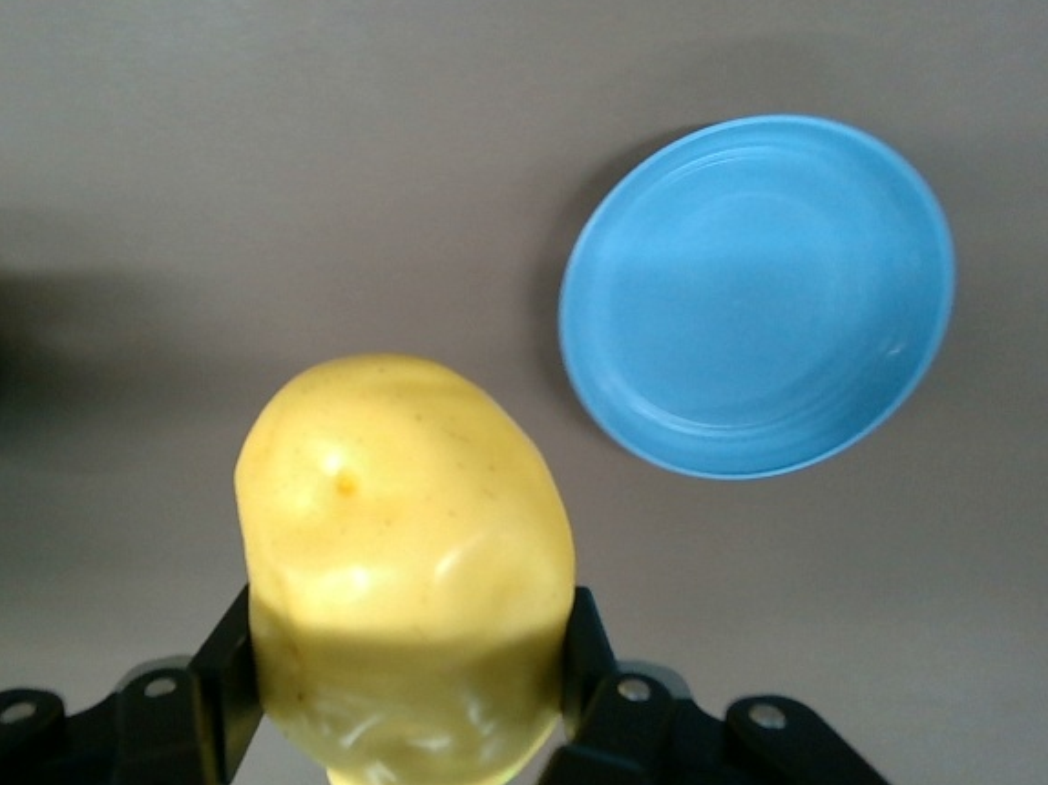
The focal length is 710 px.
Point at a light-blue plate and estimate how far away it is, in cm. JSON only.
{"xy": [758, 287], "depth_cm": 37.5}
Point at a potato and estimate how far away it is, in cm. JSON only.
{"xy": [404, 524], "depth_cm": 11.9}
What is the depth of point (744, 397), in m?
0.40
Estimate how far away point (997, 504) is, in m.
0.42
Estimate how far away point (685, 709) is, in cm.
11.5
